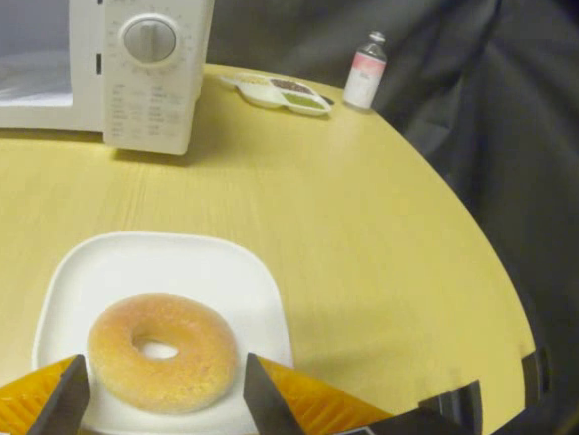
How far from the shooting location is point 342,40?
67.7 centimetres

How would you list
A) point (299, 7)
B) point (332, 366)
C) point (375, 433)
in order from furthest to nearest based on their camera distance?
point (299, 7), point (332, 366), point (375, 433)

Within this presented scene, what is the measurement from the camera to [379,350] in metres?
0.207

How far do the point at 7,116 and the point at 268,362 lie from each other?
1.176ft

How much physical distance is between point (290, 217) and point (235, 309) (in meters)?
0.118

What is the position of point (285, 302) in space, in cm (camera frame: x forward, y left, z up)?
(21.1, 0.1, -6.4)

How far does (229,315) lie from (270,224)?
10.4 cm

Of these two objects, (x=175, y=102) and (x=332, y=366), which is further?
(x=175, y=102)

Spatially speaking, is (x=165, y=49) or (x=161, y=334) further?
(x=165, y=49)

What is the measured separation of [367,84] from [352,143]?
0.764 feet

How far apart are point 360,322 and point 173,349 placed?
5.31 inches

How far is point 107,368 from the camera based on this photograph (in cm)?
11.3

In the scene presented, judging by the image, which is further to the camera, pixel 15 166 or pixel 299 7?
pixel 299 7

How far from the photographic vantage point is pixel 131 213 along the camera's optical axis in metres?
0.225

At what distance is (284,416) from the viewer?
95mm

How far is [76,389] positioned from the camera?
0.095m

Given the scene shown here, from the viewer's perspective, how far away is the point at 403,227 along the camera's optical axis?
33.8 centimetres

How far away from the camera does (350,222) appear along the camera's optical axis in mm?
310

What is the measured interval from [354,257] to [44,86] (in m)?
0.398

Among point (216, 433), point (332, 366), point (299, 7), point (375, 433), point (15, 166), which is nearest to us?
point (375, 433)

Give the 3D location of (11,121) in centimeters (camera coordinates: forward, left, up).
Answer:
(23.0, 28.1, 12.7)

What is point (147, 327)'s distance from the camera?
0.459 feet

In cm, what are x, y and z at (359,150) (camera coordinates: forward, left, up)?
(46.0, -10.9, 10.9)
